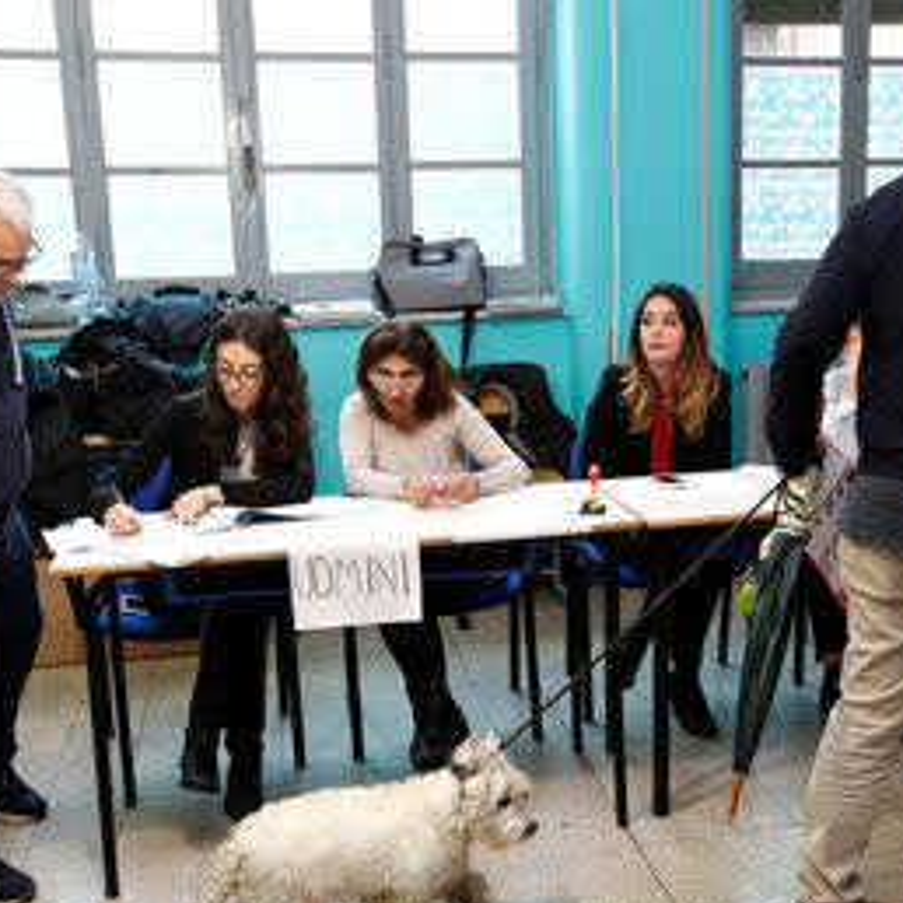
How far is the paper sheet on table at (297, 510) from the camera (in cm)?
291.7
